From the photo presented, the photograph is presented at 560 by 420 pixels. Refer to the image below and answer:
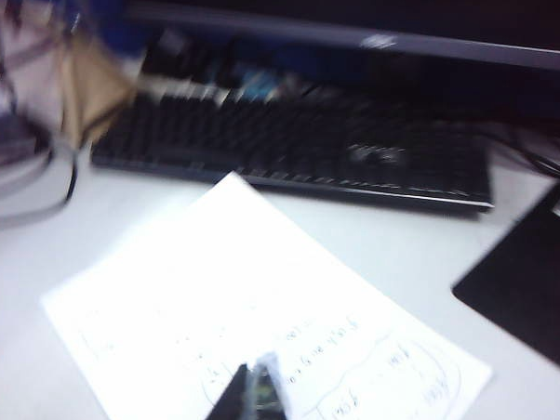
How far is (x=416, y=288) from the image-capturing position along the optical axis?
35.1cm

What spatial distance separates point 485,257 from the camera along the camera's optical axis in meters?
0.371

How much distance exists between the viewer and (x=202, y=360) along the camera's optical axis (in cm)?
31.5

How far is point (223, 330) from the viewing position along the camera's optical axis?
0.332m

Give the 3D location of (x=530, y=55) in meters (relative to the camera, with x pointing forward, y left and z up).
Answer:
(0.348, -0.210, 0.130)

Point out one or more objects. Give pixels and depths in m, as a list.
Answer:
- black keyboard (297, 146): 0.441 m

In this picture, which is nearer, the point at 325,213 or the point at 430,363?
the point at 430,363

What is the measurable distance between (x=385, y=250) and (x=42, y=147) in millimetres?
433

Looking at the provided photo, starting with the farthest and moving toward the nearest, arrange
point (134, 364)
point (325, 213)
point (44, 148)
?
point (44, 148) > point (325, 213) > point (134, 364)

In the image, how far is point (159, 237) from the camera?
0.409m

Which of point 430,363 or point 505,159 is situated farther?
point 505,159

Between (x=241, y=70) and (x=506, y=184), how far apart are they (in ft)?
1.190

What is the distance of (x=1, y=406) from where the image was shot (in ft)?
0.976

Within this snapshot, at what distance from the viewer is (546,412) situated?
0.275 metres

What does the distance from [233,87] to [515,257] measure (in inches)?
15.32

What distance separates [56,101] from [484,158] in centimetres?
48.3

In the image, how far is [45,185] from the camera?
1.585 ft

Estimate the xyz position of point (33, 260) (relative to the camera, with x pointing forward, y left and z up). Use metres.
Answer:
(0.397, 0.226, -0.046)
